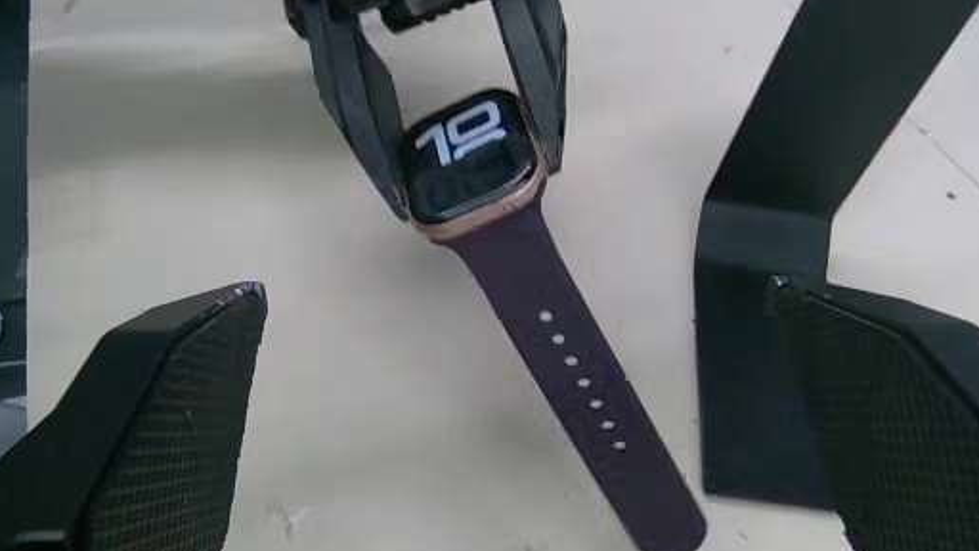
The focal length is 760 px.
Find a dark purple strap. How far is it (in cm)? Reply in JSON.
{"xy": [511, 257], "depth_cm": 18.0}
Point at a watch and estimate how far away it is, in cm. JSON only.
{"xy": [473, 159], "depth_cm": 18.2}
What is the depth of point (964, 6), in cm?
22.9
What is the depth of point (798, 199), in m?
0.31
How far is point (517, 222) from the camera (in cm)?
17.6
